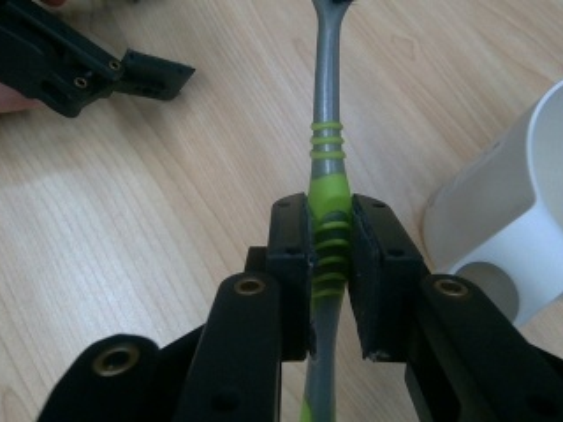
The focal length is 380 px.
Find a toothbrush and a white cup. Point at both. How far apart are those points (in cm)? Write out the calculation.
Toothbrush: at (329, 203), depth ≈ 9.9 cm
White cup: at (542, 225), depth ≈ 10.9 cm
Gap in the image plane ≈ 6.2 cm
Depth gap = 10.9 − 9.9 = 1.0 cm
Straight-line distance = √(gap in the image plane² + depth gap²) = √(6.2² + 1.0²) = 6.3 cm
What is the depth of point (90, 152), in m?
0.22
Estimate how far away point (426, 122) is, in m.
0.23
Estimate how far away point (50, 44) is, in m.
0.16
